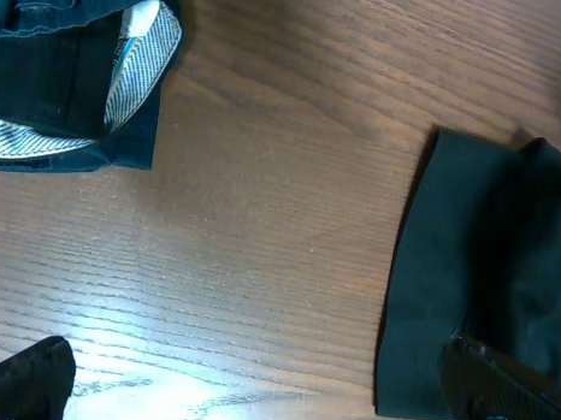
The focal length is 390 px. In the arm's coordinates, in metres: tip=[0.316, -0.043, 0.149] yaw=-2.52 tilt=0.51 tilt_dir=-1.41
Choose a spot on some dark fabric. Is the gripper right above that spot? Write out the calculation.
Dark fabric: at (515, 271)
Going straight down, the gripper lands at: (197, 268)
Gap right in the image ≈ 0.237 m
Gap up in the image ≈ -0.007 m
Image right, in the arm's axes = (cos(yaw), sin(yaw)) = (cos(-2.52), sin(-2.52)) = (-0.813, -0.582)
Image up, in the arm's axes = (-sin(yaw), cos(yaw)) = (0.582, -0.813)
Move = gap right × image right + gap up × image up = 0.237 × (-0.813, -0.582) + (-0.007) × (0.582, -0.813) = (-0.197, -0.132) m
New position = tip + move = (0.316, -0.043) + (-0.197, -0.132) = (0.119, -0.175) m
Length of the move = √((-0.197)² + (-0.132)²) = 0.237 m
Lined up (within 0.02 m)? 0.237 ≥ 0.02, so no
